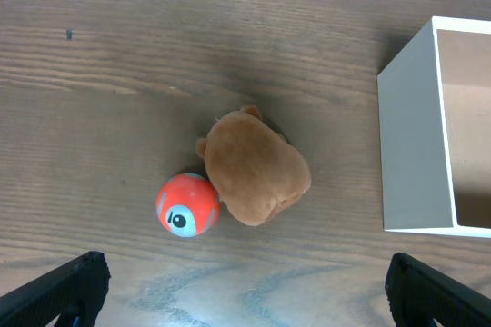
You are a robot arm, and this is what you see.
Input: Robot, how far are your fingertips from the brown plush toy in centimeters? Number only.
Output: 14.4
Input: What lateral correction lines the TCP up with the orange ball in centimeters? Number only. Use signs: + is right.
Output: -4.8
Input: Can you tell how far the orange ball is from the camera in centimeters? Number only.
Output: 25.6
